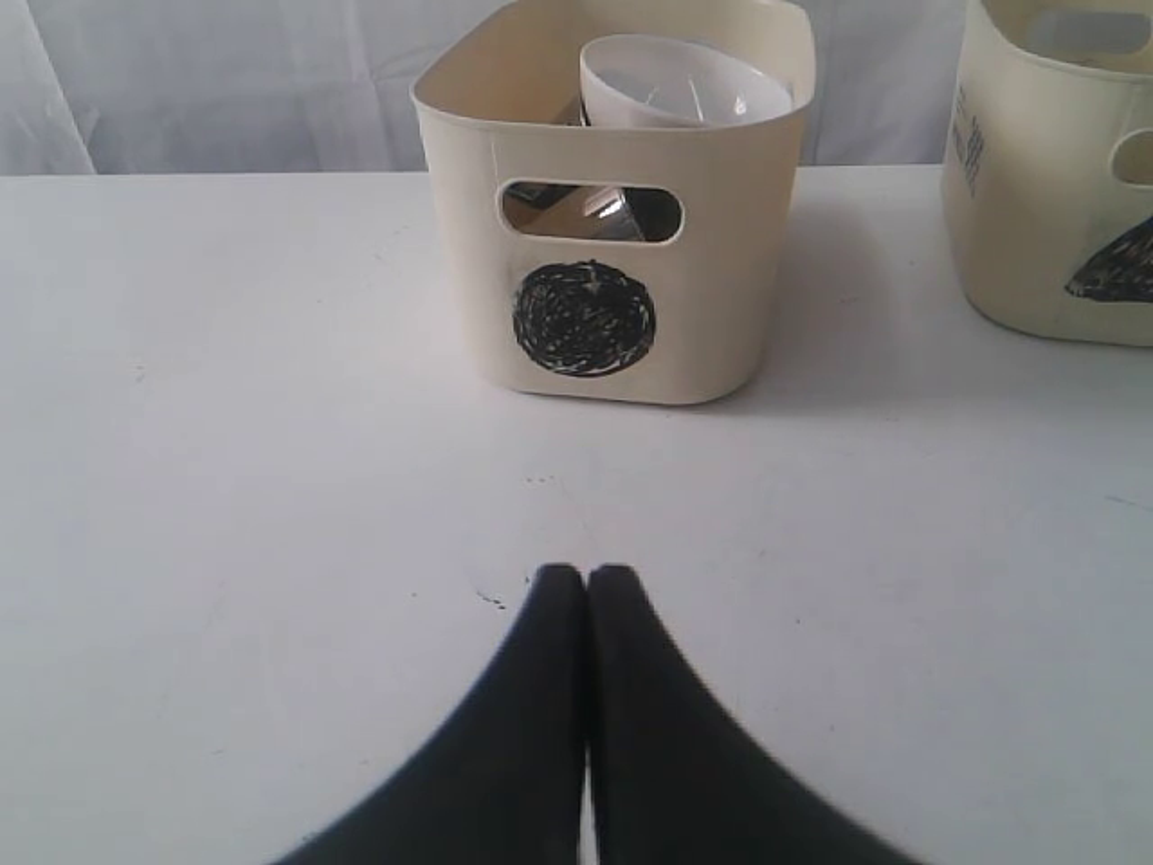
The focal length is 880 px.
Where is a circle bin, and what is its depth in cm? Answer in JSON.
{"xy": [662, 319], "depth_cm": 40.0}
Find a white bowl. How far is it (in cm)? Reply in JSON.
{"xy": [645, 81], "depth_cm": 48.1}
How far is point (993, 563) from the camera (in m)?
0.350
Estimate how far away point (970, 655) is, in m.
0.312
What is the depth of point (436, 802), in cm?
6.6
